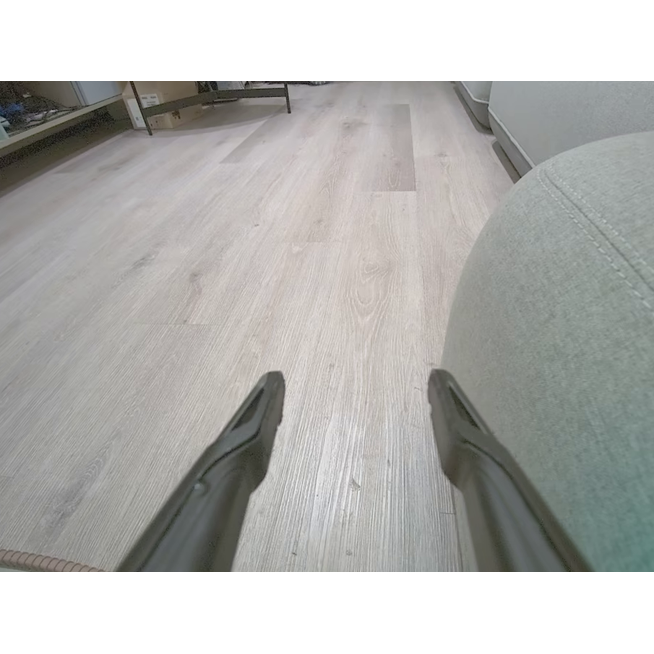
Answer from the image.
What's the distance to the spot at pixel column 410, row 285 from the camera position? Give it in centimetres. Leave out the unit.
72.2
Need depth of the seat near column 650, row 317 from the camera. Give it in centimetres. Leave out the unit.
13.3
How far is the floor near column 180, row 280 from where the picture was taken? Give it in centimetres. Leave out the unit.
82.5
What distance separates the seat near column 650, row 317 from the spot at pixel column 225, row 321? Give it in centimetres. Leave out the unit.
65.0
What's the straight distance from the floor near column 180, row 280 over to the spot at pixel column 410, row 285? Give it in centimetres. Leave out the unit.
50.4
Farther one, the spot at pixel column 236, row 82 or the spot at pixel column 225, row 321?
spot at pixel column 236, row 82
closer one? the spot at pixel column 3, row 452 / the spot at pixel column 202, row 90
spot at pixel column 3, row 452
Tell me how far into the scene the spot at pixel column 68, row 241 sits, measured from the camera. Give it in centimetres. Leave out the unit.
104.3
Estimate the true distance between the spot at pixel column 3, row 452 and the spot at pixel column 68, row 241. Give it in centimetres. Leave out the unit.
70.3
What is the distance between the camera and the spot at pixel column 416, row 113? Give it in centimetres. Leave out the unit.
177.0
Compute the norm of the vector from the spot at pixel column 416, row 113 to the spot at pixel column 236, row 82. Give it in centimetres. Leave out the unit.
138.4
